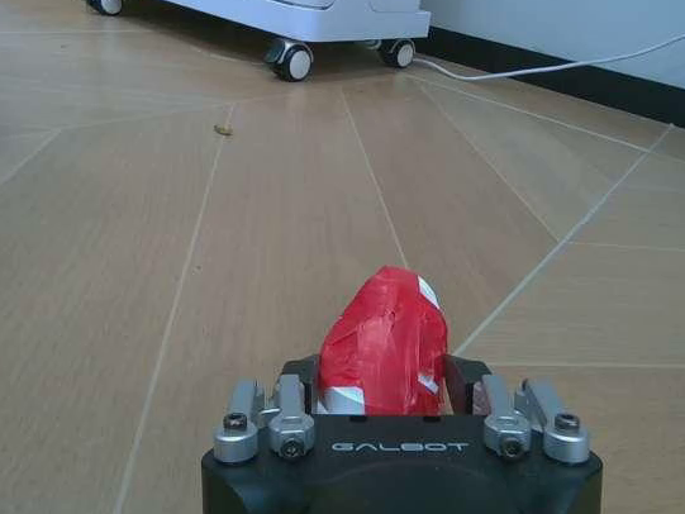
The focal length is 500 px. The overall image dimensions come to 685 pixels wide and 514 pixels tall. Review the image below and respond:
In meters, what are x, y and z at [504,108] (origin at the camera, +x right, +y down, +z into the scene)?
(0.254, -0.234, 0.769)

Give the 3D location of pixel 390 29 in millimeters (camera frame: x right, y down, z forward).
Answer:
(79, -372, 807)

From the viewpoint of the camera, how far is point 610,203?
488 millimetres

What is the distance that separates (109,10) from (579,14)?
2.867 feet

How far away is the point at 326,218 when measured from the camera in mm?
375

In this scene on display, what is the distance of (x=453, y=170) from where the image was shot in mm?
504

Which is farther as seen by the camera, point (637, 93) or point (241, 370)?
point (637, 93)

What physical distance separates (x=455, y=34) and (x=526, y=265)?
32.78 inches

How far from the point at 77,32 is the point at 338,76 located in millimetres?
418

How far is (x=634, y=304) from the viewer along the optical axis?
1.087 ft

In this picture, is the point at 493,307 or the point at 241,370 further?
the point at 493,307

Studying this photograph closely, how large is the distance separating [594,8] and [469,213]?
69.0cm

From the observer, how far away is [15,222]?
1.033 ft

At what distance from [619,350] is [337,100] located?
495mm

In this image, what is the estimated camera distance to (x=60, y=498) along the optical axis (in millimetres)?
173

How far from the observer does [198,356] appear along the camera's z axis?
23.8 centimetres

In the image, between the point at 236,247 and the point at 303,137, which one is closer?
the point at 236,247

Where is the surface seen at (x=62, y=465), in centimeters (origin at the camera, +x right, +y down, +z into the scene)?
(-10.3, 7.6, 18.3)

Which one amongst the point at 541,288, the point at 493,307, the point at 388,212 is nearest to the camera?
the point at 493,307

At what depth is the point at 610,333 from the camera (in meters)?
0.298

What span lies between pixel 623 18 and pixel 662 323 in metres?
0.750

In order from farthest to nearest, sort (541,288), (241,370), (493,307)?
(541,288) → (493,307) → (241,370)

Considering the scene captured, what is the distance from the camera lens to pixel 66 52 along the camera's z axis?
0.684m
